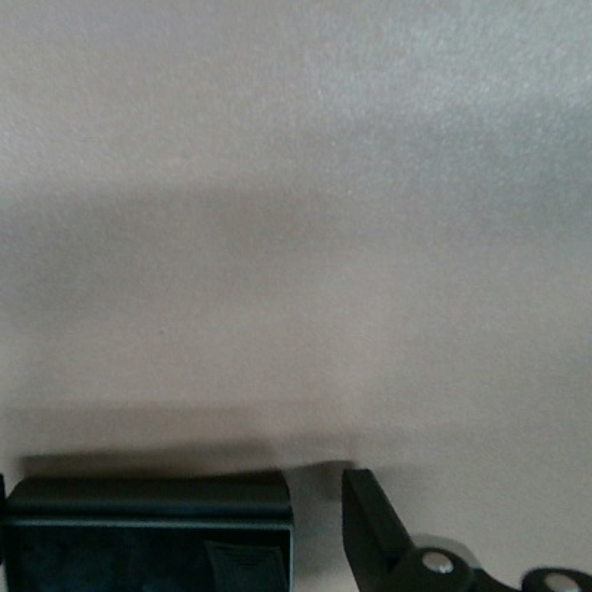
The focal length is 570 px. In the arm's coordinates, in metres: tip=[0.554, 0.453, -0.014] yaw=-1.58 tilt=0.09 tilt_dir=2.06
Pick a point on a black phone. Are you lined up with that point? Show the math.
Black phone: pixel (152, 560)
Spot straight below the gripper: (175, 482)
Error right in the image ≈ -0.001 m
Error up in the image ≈ -0.004 m
Image right, in the arm's axes = (cos(yaw), sin(yaw)) = (cos(-1.58), sin(-1.58)) = (-0.009, -1.000)
Image up, in the arm's axes = (-sin(yaw), cos(yaw)) = (1.000, -0.009)
Move = error right × image right + error up × image up = -0.001 × (-0.009, -1.000) + (-0.004) × (1.000, -0.009) = (-0.004, 0.001) m
Goal = tip + move = (0.554, 0.453) + (-0.004, 0.001) = (0.550, 0.454) m
Length of the move = √((-0.004)² + 0.001²) = 0.004 m
Lined up (within 0.02 m)? 0.004 < 0.02, so yes
